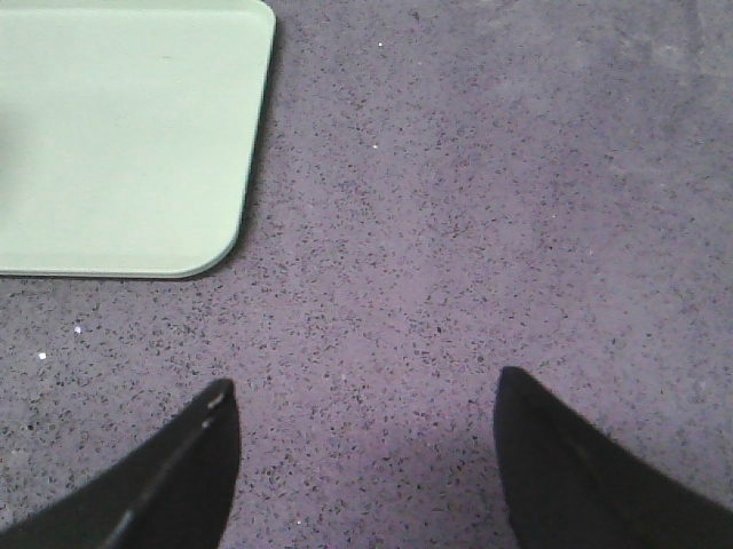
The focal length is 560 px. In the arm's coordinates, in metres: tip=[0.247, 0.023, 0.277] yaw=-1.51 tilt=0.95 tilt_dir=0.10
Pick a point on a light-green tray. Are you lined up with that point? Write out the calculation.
Light-green tray: pixel (131, 97)
Where the gripper would land if it went straight down: (401, 541)
Offset right in the picture: about -0.181 m
Offset up in the picture: about 0.293 m
Picture right, in the arm's axes = (cos(yaw), sin(yaw)) = (cos(-1.51), sin(-1.51)) = (0.061, -0.998)
Picture up, in the arm's axes = (-sin(yaw), cos(yaw)) = (0.998, 0.061)
Move = offset right * picture right + offset up * picture up = -0.181 * (0.061, -0.998) + 0.293 * (0.998, 0.061) = (0.281, 0.199) m
Goal = tip + move = (0.247, 0.023) + (0.281, 0.199) = (0.528, 0.222) m
Length of the move = sqrt(0.281^2 + 0.199^2) = 0.344 m
Lined up (within 0.02 m)? 0.344 >= 0.02, so no
